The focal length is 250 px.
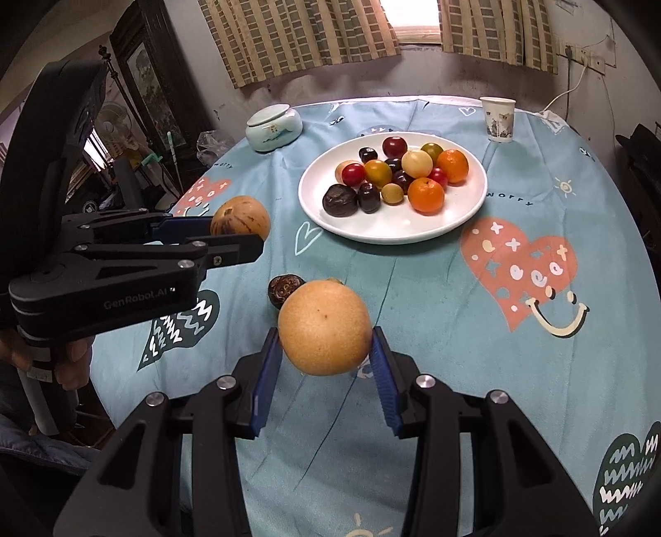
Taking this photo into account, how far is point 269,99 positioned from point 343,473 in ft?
5.043

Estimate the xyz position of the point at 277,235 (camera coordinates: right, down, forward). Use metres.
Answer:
(-0.066, -0.045, 0.330)

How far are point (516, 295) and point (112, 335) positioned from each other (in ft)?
1.896

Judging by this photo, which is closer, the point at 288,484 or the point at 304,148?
the point at 288,484

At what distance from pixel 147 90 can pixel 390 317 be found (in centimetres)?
196.9

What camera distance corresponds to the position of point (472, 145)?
14.01 inches

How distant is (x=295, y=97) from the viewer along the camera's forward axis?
1.108m

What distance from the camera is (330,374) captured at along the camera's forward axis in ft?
0.340

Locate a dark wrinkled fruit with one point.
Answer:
[284,289]

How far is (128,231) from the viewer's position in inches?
4.85

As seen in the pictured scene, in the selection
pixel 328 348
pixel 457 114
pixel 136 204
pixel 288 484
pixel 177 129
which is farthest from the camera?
pixel 136 204

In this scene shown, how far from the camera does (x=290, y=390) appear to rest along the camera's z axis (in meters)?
0.208

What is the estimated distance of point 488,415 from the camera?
55mm

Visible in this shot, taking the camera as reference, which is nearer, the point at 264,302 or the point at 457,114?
the point at 264,302

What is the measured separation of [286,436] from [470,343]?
178 millimetres

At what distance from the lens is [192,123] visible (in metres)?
1.273

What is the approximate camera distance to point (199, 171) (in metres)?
1.484

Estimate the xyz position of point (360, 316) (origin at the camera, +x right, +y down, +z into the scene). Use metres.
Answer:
(0.014, 0.020, 0.106)

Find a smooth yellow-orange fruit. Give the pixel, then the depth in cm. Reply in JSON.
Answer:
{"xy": [324, 326], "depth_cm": 9.8}
